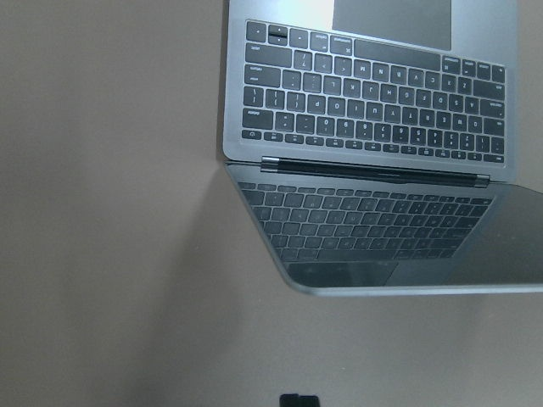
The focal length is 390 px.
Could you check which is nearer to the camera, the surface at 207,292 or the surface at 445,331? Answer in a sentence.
Of the surface at 207,292 and the surface at 445,331, the camera is closer to the surface at 207,292.
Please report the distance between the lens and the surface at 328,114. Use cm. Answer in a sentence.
The distance from the camera to the surface at 328,114 is 35.3 centimeters.
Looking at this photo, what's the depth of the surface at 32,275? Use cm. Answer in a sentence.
The surface at 32,275 sits 29.5 centimeters from the camera.
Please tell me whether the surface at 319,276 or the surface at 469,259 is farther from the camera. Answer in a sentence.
Of the surface at 319,276 and the surface at 469,259, the one with the larger depth is the surface at 469,259.
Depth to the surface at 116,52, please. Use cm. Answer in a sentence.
Along the camera's viewing axis, the surface at 116,52 is 31.5 centimeters out.
